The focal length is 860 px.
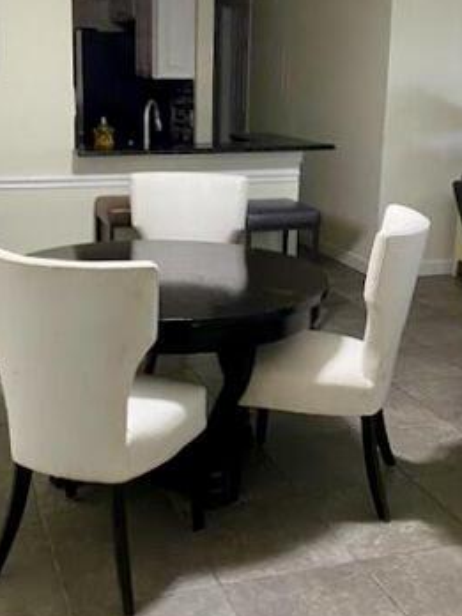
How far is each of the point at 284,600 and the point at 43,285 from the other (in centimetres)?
104

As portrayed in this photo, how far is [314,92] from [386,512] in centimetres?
440

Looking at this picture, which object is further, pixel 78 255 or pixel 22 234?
pixel 22 234

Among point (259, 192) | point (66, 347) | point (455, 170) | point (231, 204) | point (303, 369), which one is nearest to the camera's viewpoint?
point (66, 347)

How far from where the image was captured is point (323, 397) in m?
2.61

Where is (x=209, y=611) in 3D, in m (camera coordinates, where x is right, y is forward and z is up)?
(-0.06, 2.23, -0.77)

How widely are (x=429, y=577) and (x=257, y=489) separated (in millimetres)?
658

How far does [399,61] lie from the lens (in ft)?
17.8

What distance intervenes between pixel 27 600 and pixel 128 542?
30cm

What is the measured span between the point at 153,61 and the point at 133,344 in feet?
14.4

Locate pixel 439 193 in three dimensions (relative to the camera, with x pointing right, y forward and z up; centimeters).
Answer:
(138, 572, 76)

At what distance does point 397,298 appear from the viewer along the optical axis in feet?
8.35

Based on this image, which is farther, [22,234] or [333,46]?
[333,46]

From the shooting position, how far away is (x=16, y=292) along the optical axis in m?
1.99

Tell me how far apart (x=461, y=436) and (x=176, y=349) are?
1463 millimetres

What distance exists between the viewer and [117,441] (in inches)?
83.9

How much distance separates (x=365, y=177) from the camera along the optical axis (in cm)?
579

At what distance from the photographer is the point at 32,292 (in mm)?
1967

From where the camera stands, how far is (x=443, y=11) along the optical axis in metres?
5.42

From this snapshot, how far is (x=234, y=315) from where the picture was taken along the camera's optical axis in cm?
239

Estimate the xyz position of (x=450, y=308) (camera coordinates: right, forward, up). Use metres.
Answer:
(1.27, 5.05, 0.00)

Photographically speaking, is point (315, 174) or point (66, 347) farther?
point (315, 174)

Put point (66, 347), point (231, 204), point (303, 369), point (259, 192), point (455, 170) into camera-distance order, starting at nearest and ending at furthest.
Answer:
point (66, 347)
point (303, 369)
point (231, 204)
point (259, 192)
point (455, 170)
